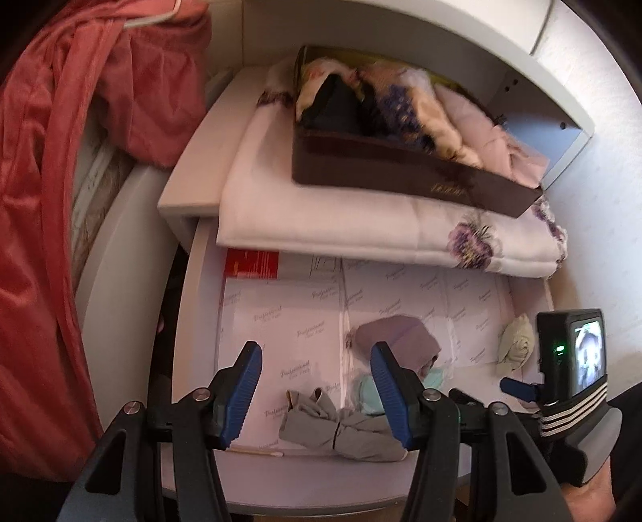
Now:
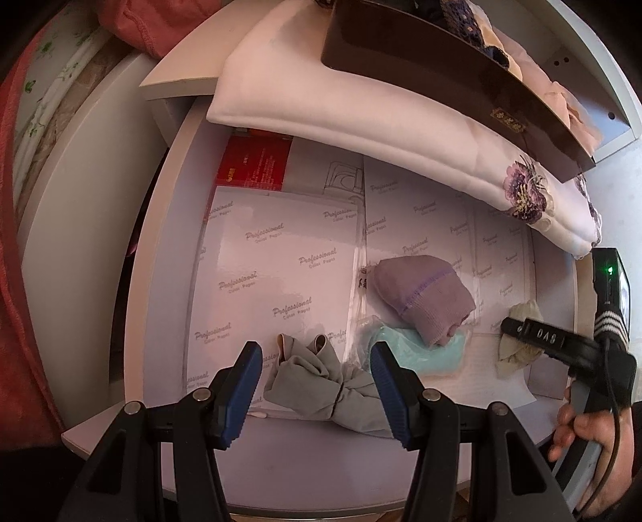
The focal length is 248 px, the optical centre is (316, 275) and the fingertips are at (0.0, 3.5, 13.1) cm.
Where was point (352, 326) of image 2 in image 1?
[344, 379]
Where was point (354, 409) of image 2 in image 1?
[351, 441]
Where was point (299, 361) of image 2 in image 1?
[302, 407]
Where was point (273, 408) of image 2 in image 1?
[288, 447]
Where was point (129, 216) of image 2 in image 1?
[157, 301]
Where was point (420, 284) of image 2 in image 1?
[392, 339]
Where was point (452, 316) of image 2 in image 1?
[421, 360]
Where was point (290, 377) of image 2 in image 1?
[297, 420]
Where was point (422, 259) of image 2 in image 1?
[392, 319]
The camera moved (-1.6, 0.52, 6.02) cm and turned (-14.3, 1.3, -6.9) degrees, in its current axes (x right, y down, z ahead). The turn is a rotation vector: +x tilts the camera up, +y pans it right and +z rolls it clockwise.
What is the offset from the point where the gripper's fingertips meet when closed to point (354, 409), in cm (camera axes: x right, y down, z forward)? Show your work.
Same point in image 1: (351, 441)
Lens distortion: too large to triangulate
Estimated depth ~ 16.3 cm
Right of the camera ~ 2.8 cm
Down from the camera ~ 9.9 cm
Offset = (right, down, depth) - fingertips = (2.8, 9.9, 16.3) - (0.0, 3.5, 13.1) = (2.8, 6.4, 3.2) cm
Is that point where the fingertips would close? no
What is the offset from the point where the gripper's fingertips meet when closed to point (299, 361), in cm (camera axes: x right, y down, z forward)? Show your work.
Same point in image 1: (302, 407)
Lens distortion: too large to triangulate
Estimated depth ~ 16.3 cm
Right of the camera ~ -1.2 cm
Down from the camera ~ 5.9 cm
Offset = (right, down, depth) - fingertips = (-1.2, 5.9, 16.3) - (0.0, 3.5, 13.1) = (-1.2, 2.4, 3.2) cm
Is that point where the fingertips would close? no
